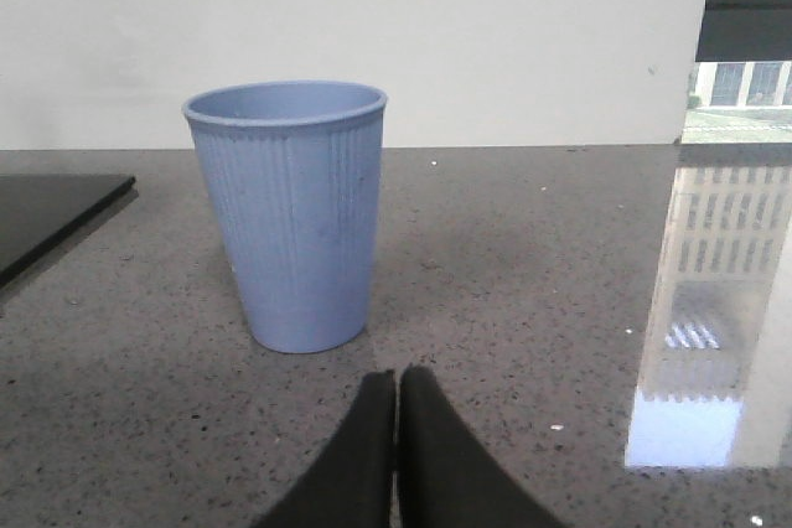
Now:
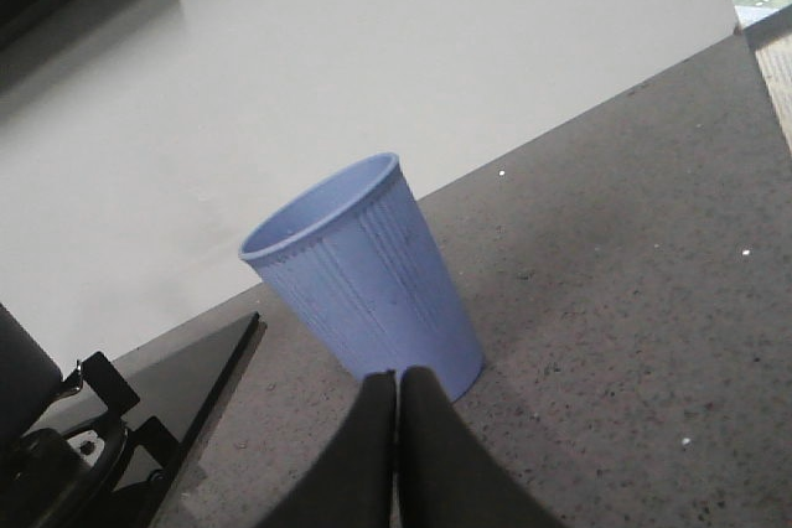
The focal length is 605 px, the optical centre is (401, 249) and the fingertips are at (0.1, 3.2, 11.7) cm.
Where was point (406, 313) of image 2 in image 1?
[326, 248]
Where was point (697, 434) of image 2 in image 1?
[542, 467]
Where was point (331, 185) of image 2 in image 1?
[301, 89]
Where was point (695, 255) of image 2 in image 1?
[586, 315]
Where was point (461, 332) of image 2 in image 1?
[362, 290]
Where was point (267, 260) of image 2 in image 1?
[216, 130]
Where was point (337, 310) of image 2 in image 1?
[263, 214]
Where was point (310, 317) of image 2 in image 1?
[229, 208]
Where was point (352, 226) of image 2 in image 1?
[321, 140]
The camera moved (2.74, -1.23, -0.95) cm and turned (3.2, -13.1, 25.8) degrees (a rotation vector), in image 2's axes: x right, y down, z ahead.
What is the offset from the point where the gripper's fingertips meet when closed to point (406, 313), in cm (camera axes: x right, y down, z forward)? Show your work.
Match in image 1: (326, 248)
Lens distortion: small
Without the rotation = (326, 248) rotated by (-3.2, 13.1, -25.8) degrees = (475, 283)
Shift in x = 475 - 406 = 69 px
Pixels from centre = 475 - 401 = 74 px
Depth = (focal length · move right - pixels from centre · move ahead) / shift = (605 · 2.74 - 74 · (-0.95)) / 69 = (1657.7 - (-70.3)) / 69 = 1728 / 69 = 25.0 cm
Right of the camera = (x - centre x) · depth / focal length = (406 - 401) · 25.0 / 605 = 0.2 cm
Down from the camera = (y - centre y) · depth / focal length = (313 - 249) · 25.0 / 605 = 2.6 cm
From the fingertips = (right, down, depth) - fingertips = (0.2, 2.6, 25.0) - (0.1, 3.2, 11.7) = (0.1, -0.6, 13.3) cm
Between the fingers? no
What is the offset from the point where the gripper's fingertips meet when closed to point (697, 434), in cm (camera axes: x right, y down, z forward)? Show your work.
Match in image 1: (542, 467)
Lens distortion: small
Without the rotation = (542, 467) rotated by (-3.2, 13.1, -25.8) degrees = (802, 403)
Shift in x = 802 - 697 = 105 px
Pixels from centre = 802 - 401 = 401 px
Depth = (focal length · move right - pixels from centre · move ahead) / shift = (605 · 2.74 - 401 · (-0.95)) / 105 = (1657.7 - (-380.95)) / 105 = 2038.65 / 105 = 19.4 cm
Right of the camera ≈ 9.4 cm
Down from the camera ≈ 5.8 cm
From the fingertips = (right, down, depth) - fingertips = (9.4, 5.8, 19.4) - (0.1, 3.2, 11.7) = (9.3, 2.6, 7.7) cm
Between the fingers? no
